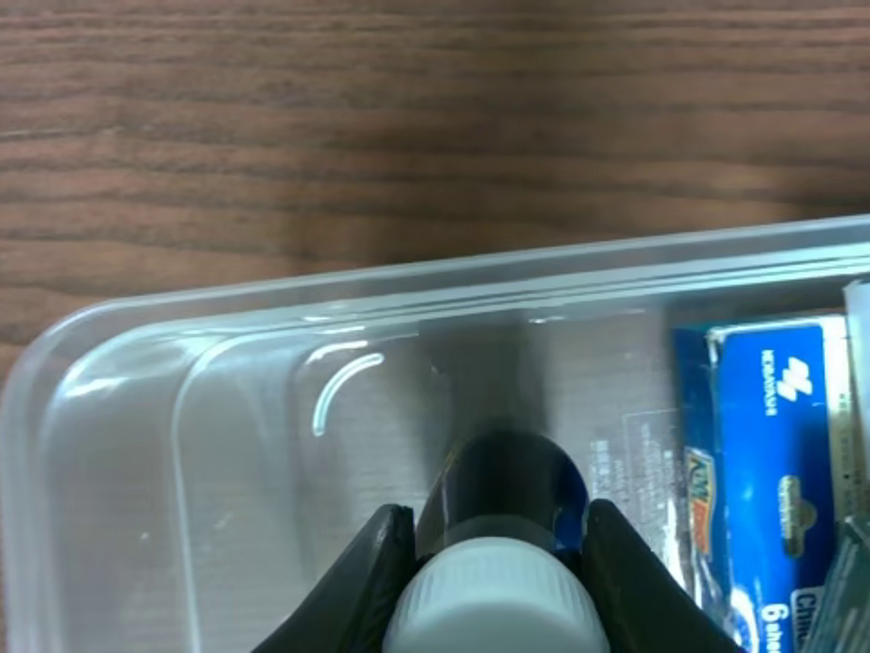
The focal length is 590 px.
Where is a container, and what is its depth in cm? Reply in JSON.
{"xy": [225, 414], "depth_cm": 17.9}
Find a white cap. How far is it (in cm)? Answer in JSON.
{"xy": [495, 599], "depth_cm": 6.5}
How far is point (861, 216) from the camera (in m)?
0.185
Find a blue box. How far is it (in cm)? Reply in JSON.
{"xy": [776, 477], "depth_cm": 15.2}
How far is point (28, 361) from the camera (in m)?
0.177
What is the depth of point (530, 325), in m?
0.182
